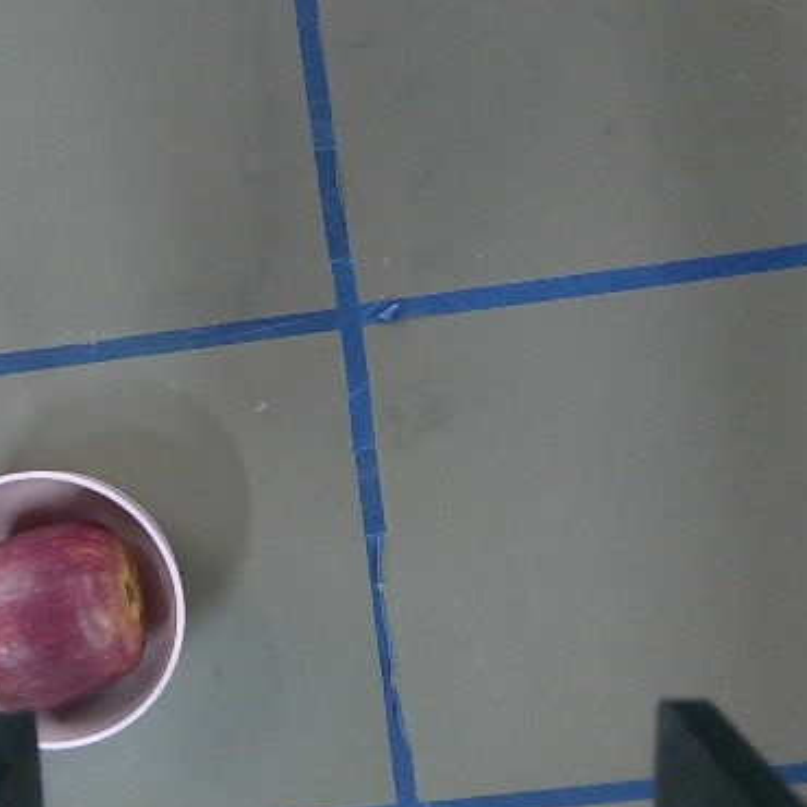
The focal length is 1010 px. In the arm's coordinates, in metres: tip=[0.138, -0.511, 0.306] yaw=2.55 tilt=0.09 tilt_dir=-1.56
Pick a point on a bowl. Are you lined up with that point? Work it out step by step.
Bowl: pixel (16, 502)
Spot straight below the gripper: (334, 472)
Offset right in the image ≈ -0.141 m
Offset up in the image ≈ -0.008 m
Image right, in the arm's axes = (cos(yaw), sin(yaw)) = (cos(2.55), sin(2.55)) = (-0.830, 0.558)
Image up, in the arm's axes = (-sin(yaw), cos(yaw)) = (-0.558, -0.830)
Move = offset right × image right + offset up × image up = -0.141 × (-0.830, 0.558) + (-0.008) × (-0.558, -0.830) = (0.121, -0.072) m
New position = tip + move = (0.138, -0.511) + (0.121, -0.072) = (0.259, -0.583) m
Distance to move = √(0.121² + (-0.072)²) = 0.141 m
Lined up (within 0.02 m)? 0.141 ≥ 0.02, so no
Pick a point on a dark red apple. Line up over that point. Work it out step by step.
Dark red apple: pixel (51, 603)
Spot straight below the gripper: (334, 472)
Offset right in the image ≈ -0.113 m
Offset up in the image ≈ -0.041 m
Image right, in the arm's axes = (cos(yaw), sin(yaw)) = (cos(2.55), sin(2.55)) = (-0.830, 0.558)
Image up, in the arm's axes = (-sin(yaw), cos(yaw)) = (-0.558, -0.830)
Move = offset right × image right + offset up × image up = -0.113 × (-0.830, 0.558) + (-0.041) × (-0.558, -0.830) = (0.117, -0.029) m
New position = tip + move = (0.138, -0.511) + (0.117, -0.029) = (0.255, -0.540) m
Distance to move = √(0.117² + (-0.029)²) = 0.121 m
Lined up to begin with (within 0.02 m)? 0.121 ≥ 0.02, so no
